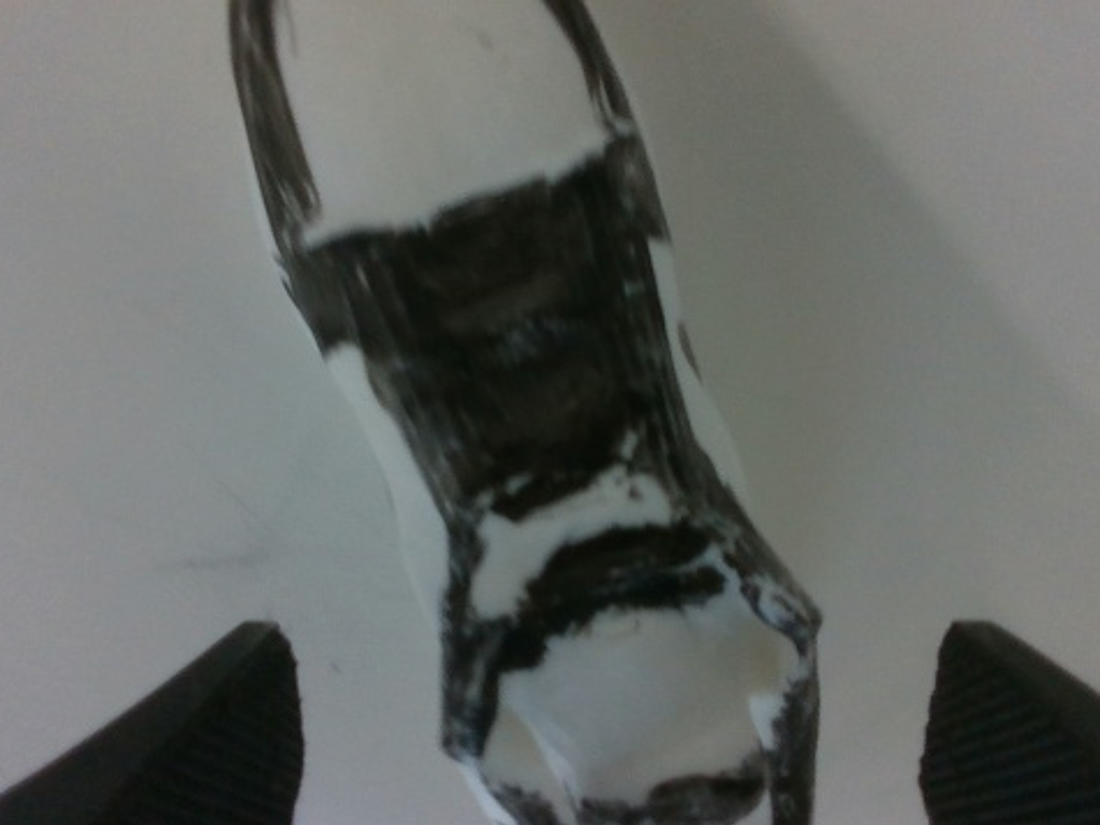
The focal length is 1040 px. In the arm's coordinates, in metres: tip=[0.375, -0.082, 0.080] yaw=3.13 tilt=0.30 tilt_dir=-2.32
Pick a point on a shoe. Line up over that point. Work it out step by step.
Shoe: pixel (563, 464)
Spot straight below the gripper: (614, 705)
Gap right in the image ~ -0.006 m
Gap up in the image ~ 0.028 m
Image right, in the arm's axes = (cos(yaw), sin(yaw)) = (cos(3.13), sin(3.13)) = (-1.000, 0.012)
Image up, in the arm's axes = (-sin(yaw), cos(yaw)) = (-0.012, -1.000)
Move = gap right * image right + gap up * image up = -0.006 * (-1.000, 0.012) + 0.028 * (-0.012, -1.000) = (0.006, -0.028) m
New position = tip + move = (0.375, -0.082) + (0.006, -0.028) = (0.381, -0.110) m
Length of the move = sqrt(0.006**2 + (-0.028)**2) = 0.029 m
Lined up before the move (within 0.02 m)? 0.029 >= 0.02, so no
